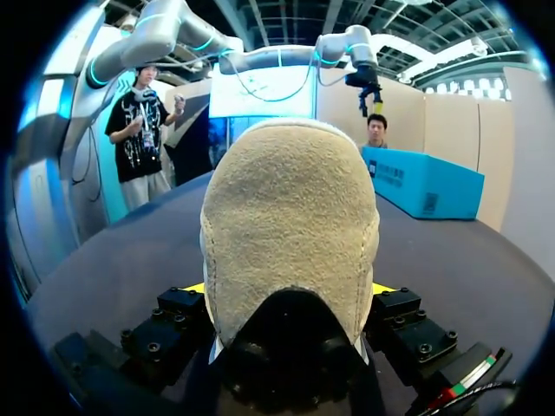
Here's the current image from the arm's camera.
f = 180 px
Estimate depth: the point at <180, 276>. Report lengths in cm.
About 15.9 centimeters
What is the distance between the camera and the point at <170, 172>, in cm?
About 194.7 centimeters
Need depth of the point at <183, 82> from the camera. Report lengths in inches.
About 103.9 inches
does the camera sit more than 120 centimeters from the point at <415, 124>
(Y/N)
Y
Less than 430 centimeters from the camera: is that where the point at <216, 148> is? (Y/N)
Y
